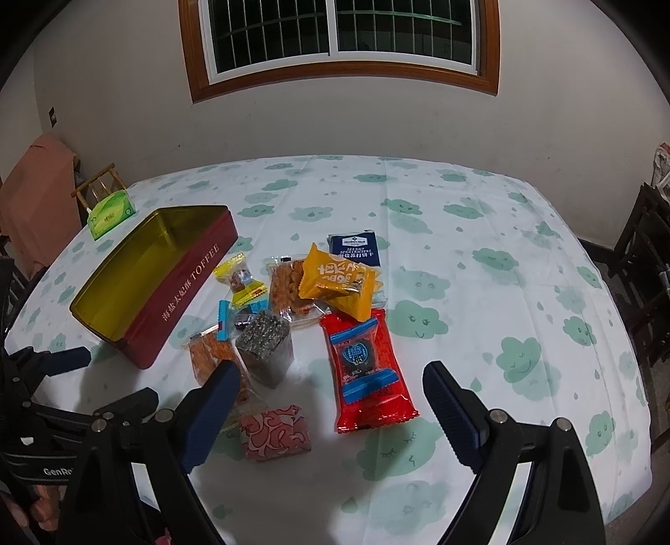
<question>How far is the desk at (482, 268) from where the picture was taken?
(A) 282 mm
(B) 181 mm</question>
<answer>(A)</answer>
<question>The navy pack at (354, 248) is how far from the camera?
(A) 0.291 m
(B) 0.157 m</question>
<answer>(A)</answer>
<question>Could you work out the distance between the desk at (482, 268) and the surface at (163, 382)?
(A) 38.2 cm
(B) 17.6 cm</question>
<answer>(A)</answer>
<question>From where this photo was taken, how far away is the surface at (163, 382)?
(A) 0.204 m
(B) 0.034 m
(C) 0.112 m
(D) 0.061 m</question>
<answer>(A)</answer>
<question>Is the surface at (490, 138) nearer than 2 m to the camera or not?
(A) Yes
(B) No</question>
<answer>(A)</answer>
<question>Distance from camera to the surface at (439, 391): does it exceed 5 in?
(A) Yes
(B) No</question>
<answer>(B)</answer>
